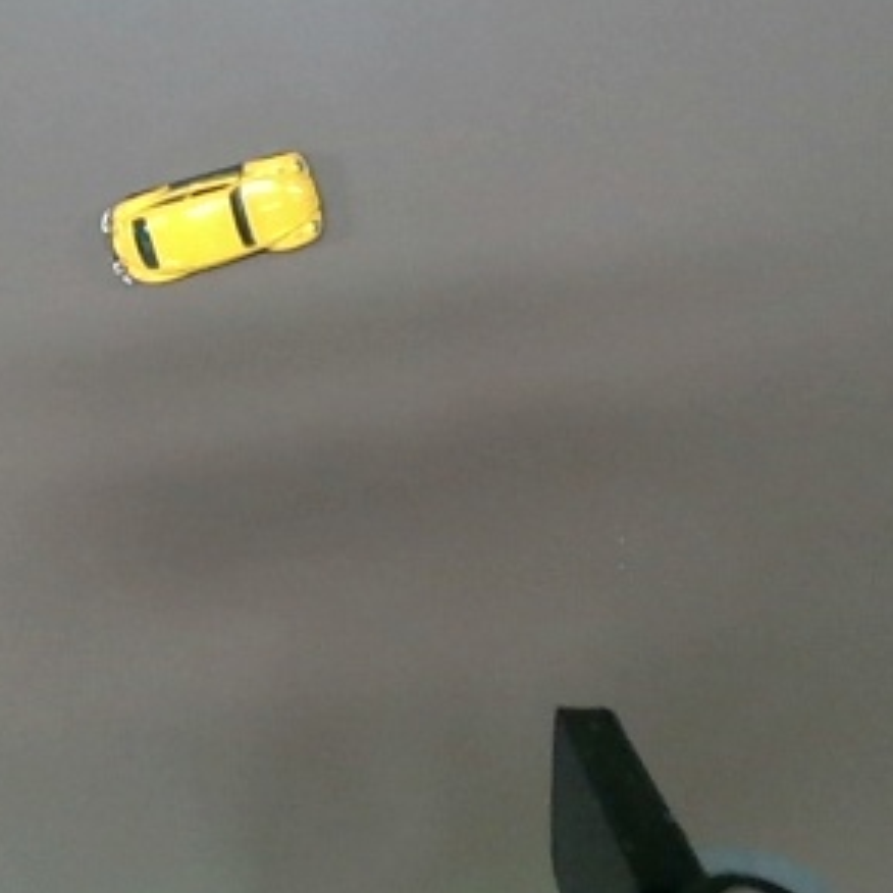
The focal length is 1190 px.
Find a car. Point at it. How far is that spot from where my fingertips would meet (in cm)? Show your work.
Where the fingertips would meet: at (207, 727), depth ≈ 16.4 cm
Car: at (209, 221), depth ≈ 58.0 cm
Ahead = object depth - fingertip depth = 58.0 - 16.4 = 41.6 cm
Right of the fingertips ≈ -2.5 cm
Down from the fingertips ≈ -9.0 cm
Straight-line distance = sqrt(ahead^2 + right^2 + down^2) = sqrt(41.6^2 + (-2.5)^2 + (-9.0)^2) = 42.6 cm
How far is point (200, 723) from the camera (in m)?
0.670
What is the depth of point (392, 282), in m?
0.615
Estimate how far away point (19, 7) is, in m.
0.592
